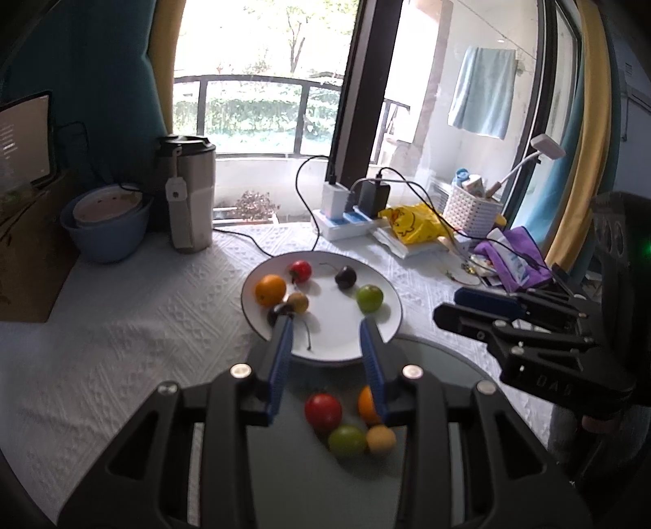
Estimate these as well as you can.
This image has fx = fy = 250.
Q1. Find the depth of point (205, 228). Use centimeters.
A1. About 33.2 cm

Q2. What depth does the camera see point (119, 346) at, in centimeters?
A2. About 18.4 cm

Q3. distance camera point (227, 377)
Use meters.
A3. About 0.074 m

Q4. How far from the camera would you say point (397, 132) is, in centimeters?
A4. About 190.4 cm

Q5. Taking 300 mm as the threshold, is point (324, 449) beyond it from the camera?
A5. No

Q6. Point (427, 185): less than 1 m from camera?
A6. No

